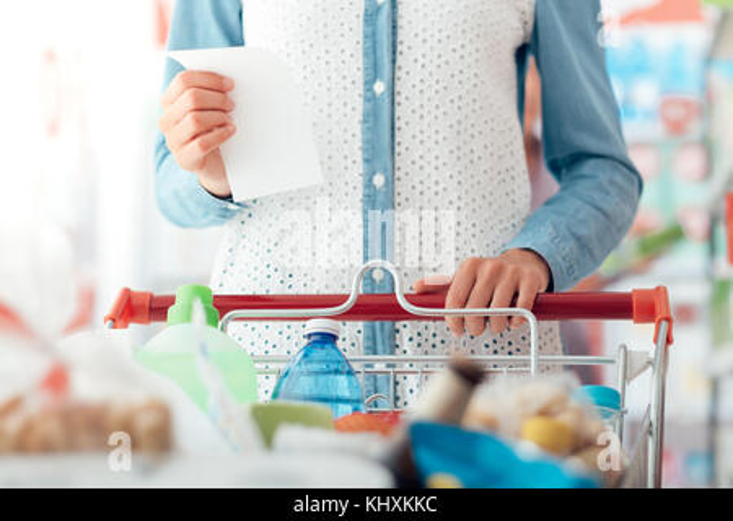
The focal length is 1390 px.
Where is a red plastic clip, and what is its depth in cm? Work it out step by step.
Position in the image: (653, 310)
Edge pixels: (642, 290), (671, 342)
Size in the image = sqrt((671 - 642)^2 + (342 - 290)^2) = 60 px
True size ≈ 5.4 cm
Depth = focal length * true size / size in the image = 1390 * 5.4 / 60 = 125.1 cm
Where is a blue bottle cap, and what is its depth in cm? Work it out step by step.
Position in the image: (598, 396)
Edge pixels: (574, 393), (619, 401)
Size in the image = sqrt((619 - 574)^2 + (401 - 393)^2) = 46 px
True size ≈ 4.0 cm
Depth = focal length * true size / size in the image = 1390 * 4.0 / 46 = 120.9 cm
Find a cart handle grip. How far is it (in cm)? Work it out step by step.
Position in the image: (393, 311)
Edge pixels: (109, 311), (667, 306)
Size in the image = sqrt((667 - 109)^2 + (311 - 306)^2) = 558 px
True size ≈ 51.8 cm
Depth = focal length * true size / size in the image = 1390 * 51.8 / 558 = 129.0 cm
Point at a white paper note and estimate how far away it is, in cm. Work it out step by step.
Position in the image: (261, 122)
Edge pixels: (228, 48), (290, 189)
Size in the image = sqrt((290 - 228)^2 + (189 - 48)^2) = 154 px
True size ≈ 15.2 cm
Depth = focal length * true size / size in the image = 1390 * 15.2 / 154 = 137.2 cm
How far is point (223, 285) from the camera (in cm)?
163.8
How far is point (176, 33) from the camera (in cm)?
172.8
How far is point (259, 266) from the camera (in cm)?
160.3
